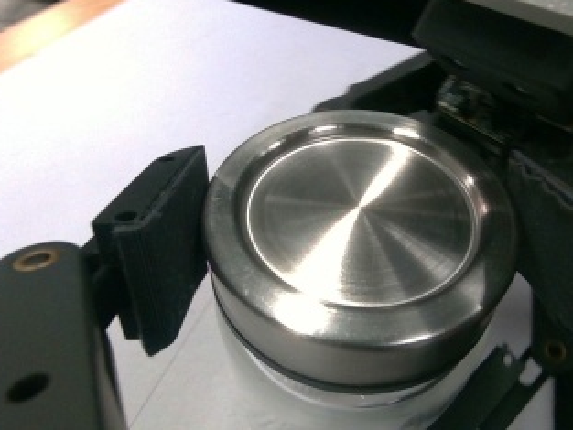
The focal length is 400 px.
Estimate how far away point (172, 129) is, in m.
0.33
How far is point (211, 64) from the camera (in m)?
0.40
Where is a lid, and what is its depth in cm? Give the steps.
Pixel: (359, 220)
Opposite edges: (209, 250), (513, 250)
Size in the image = 513 - 209 = 304 px
Real size ≈ 6.7 cm
Depth = focal length · real size / size in the image = 400 · 6.7 / 304 = 8.8 cm
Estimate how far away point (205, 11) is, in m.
0.47
